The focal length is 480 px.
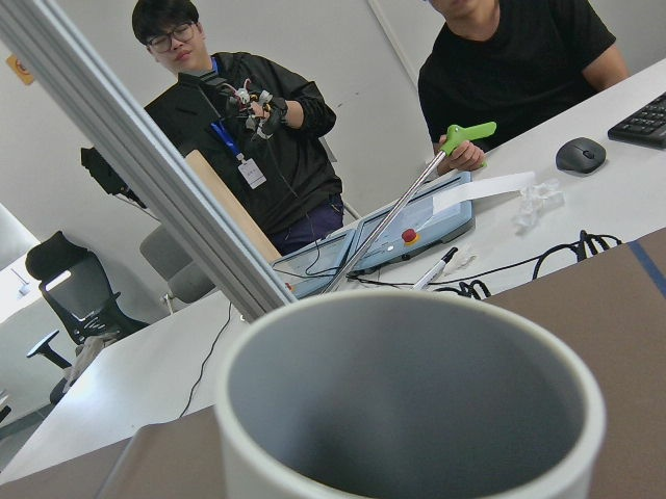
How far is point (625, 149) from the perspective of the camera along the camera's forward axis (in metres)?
0.842

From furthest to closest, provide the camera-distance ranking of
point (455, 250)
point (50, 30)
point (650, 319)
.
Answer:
point (455, 250) → point (50, 30) → point (650, 319)

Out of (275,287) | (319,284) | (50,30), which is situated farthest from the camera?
(319,284)

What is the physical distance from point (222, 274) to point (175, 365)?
76.2 cm

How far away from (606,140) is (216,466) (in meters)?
0.864

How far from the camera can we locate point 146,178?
1.700ft

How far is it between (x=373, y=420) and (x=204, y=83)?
1.120 meters

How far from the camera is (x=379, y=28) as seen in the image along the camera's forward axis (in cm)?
219.0

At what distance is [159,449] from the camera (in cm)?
71.7

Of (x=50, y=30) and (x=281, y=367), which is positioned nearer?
(x=281, y=367)

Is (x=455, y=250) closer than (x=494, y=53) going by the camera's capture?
Yes

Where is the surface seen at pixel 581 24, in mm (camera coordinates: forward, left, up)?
(1129, -581, 527)

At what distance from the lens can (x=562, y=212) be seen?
80.2 centimetres

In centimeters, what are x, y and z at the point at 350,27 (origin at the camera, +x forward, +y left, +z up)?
(219.7, -7.2, 100.8)

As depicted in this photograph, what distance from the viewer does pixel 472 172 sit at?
3.683ft

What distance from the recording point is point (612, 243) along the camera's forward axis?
0.669 metres

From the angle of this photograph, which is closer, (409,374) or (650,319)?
(409,374)

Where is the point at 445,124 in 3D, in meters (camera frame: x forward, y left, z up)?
(1.350, -0.313, 0.347)

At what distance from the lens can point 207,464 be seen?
625 millimetres

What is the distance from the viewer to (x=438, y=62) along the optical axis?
1.309 metres

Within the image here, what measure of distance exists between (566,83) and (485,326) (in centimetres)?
125.8

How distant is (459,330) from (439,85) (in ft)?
4.209

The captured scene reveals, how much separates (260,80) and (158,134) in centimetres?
107.6
